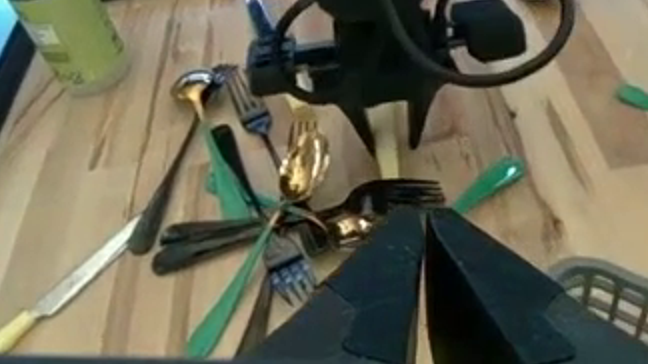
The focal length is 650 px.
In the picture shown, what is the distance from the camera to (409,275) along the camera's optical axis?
0.079 metres

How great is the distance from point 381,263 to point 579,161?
1.448 feet

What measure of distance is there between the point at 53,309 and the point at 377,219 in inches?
9.41

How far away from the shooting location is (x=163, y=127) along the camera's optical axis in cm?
59.5

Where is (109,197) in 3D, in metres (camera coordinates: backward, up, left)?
(-0.547, -0.011, 0.177)

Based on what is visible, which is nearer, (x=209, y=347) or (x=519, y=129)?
(x=209, y=347)

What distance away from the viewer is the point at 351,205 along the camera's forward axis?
0.478 metres

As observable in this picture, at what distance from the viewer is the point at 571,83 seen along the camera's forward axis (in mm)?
538

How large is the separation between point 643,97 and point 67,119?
20.50 inches

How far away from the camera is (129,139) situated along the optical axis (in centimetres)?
59.3

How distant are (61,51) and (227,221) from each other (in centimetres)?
25.4

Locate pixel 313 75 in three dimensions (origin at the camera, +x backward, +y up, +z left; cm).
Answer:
(-43.6, 7.3, 0.7)

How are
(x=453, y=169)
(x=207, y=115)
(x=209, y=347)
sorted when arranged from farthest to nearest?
(x=207, y=115)
(x=453, y=169)
(x=209, y=347)

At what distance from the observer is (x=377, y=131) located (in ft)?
1.739

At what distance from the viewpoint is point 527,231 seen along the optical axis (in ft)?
1.478

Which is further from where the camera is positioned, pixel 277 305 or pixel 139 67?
pixel 139 67

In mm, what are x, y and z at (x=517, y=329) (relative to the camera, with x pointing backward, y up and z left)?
(-66, -15, -20)

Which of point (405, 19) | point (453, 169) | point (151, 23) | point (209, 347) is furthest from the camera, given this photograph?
point (151, 23)

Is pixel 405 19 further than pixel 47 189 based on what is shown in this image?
No

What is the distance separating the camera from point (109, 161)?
57.9 cm

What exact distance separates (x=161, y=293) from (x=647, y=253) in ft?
1.097

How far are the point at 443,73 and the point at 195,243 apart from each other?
0.231m

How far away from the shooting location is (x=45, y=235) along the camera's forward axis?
532 mm
